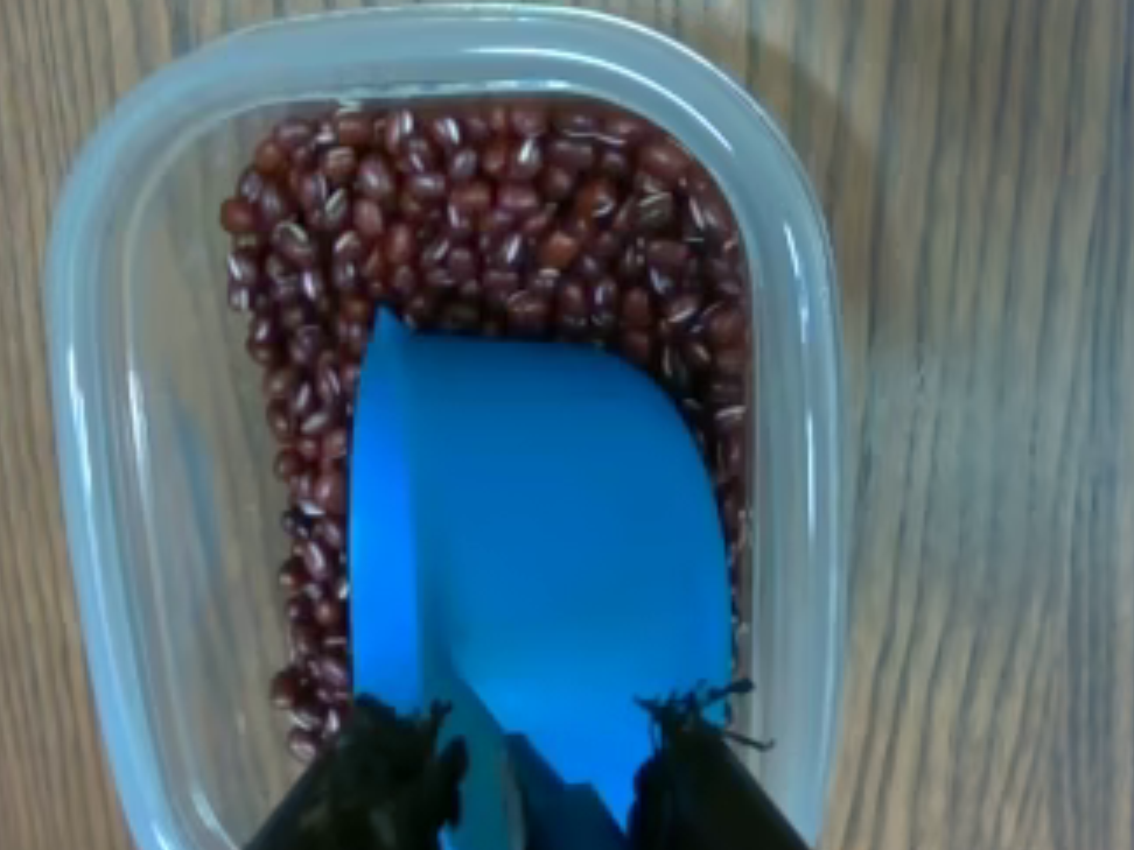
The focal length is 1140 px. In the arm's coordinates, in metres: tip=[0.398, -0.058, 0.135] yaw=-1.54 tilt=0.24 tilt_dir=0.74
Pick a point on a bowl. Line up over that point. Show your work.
Bowl: pixel (180, 543)
Going straight down, the gripper lands at: (625, 508)
Offset right in the picture ≈ -0.078 m
Offset up in the picture ≈ -0.022 m
Picture right, in the arm's axes = (cos(yaw), sin(yaw)) = (cos(-1.54), sin(-1.54)) = (0.031, -1.000)
Picture up, in the arm's axes = (-sin(yaw), cos(yaw)) = (1.000, 0.031)
Move = offset right · picture right + offset up · picture up = -0.078 · (0.031, -1.000) + (-0.022) · (1.000, 0.031) = (-0.024, 0.077) m
Goal = tip + move = (0.398, -0.058) + (-0.024, 0.077) = (0.374, 0.019) m
Length of the move = √((-0.024)² + 0.077²) = 0.081 m
Lined up before the move (within 0.02 m)? 0.081 ≥ 0.02, so no
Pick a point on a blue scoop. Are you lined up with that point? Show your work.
Blue scoop: pixel (537, 550)
Going straight down, the gripper lands at: (625, 508)
Offset right in the picture ≈ -0.011 m
Offset up in the picture ≈ -0.004 m
Picture right, in the arm's axes = (cos(yaw), sin(yaw)) = (cos(-1.54), sin(-1.54)) = (0.031, -1.000)
Picture up, in the arm's axes = (-sin(yaw), cos(yaw)) = (1.000, 0.031)
Move = offset right · picture right + offset up · picture up = -0.011 · (0.031, -1.000) + (-0.004) · (1.000, 0.031) = (-0.004, 0.011) m
Goal = tip + move = (0.398, -0.058) + (-0.004, 0.011) = (0.394, -0.047) m
Length of the move = √((-0.004)² + 0.011²) = 0.012 m
Lined up (within 0.02 m)? 0.012 < 0.02, so yes
